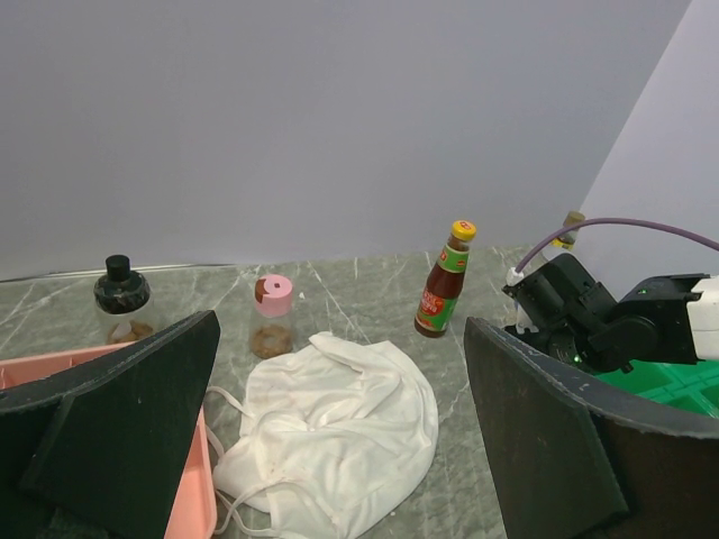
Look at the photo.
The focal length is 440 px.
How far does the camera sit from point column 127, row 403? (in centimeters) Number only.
9.2
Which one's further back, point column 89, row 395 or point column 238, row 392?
point column 238, row 392
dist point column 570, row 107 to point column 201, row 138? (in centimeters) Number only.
62.6
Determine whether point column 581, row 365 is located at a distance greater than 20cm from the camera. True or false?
True.
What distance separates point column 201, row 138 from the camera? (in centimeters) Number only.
61.5
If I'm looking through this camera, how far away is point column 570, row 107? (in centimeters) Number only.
77.5
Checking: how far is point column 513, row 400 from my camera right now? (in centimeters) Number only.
10.2
